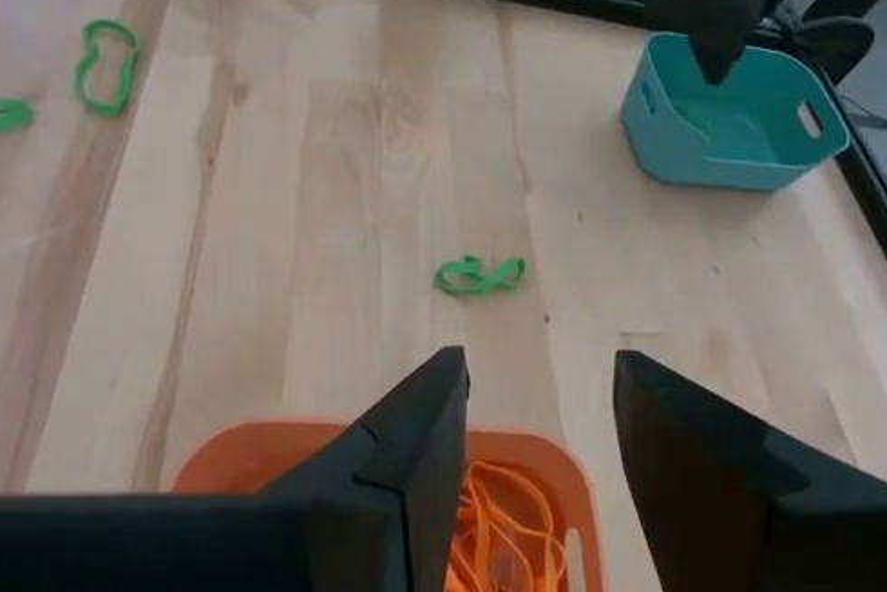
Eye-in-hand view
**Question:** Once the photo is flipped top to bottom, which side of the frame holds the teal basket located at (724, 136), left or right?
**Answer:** right

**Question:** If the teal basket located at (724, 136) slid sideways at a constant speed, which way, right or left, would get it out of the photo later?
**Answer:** left

